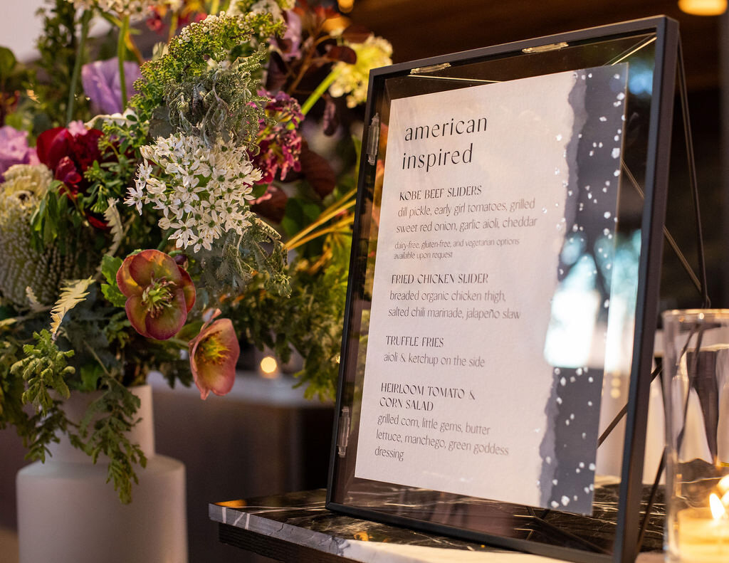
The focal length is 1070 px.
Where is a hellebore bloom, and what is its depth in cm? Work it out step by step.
Pixel: (214, 356)
Opposite edges: (207, 397), (218, 309)
Span in pixels = sqrt((218 - 207)^2 + (397 - 309)^2) = 89 px
True span: about 5.1 cm
Distance = focal length * true span / span in pixels = 1070 * 5.1 / 89 = 61.3 cm
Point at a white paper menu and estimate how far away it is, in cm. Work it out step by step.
Pixel: (483, 280)
Opposite edges: (438, 487), (522, 80)
Span in pixels = sqrt((522 - 438)^2 + (487 - 80)^2) = 416 px
True span: about 20.9 cm
Distance = focal length * true span / span in pixels = 1070 * 20.9 / 416 = 53.8 cm
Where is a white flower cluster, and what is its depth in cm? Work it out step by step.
Pixel: (196, 188)
Opposite edges: (138, 169), (248, 207)
Span in pixels = sqrt((248 - 138)^2 + (207 - 169)^2) = 116 px
True span: about 6.1 cm
Distance = focal length * true span / span in pixels = 1070 * 6.1 / 116 = 56.3 cm
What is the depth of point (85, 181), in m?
0.632
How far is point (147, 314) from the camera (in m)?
0.580
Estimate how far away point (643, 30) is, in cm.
50.6
